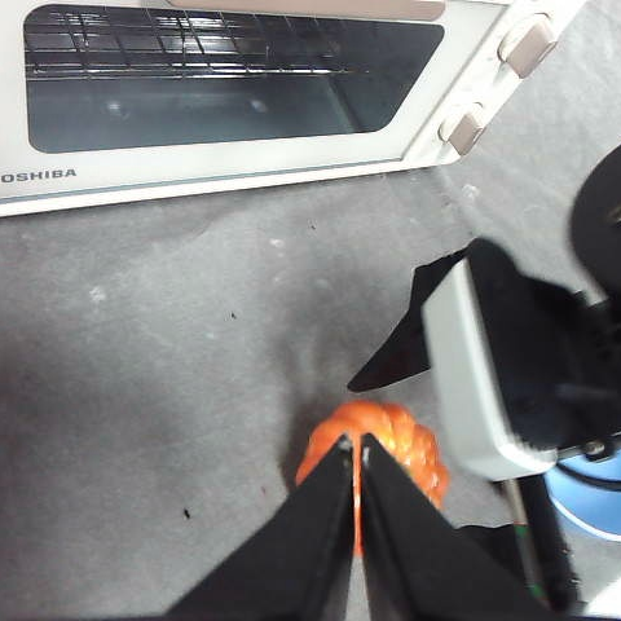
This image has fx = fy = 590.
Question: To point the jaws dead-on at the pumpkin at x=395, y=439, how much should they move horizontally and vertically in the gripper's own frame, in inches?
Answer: right: 0.7, then down: 4.2

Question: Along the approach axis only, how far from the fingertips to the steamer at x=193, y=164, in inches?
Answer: 10.2

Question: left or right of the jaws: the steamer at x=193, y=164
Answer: left

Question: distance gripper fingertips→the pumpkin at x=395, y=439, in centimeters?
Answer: 20.0

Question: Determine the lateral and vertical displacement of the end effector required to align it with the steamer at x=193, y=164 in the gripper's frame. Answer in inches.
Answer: left: 4.0, then up: 1.2

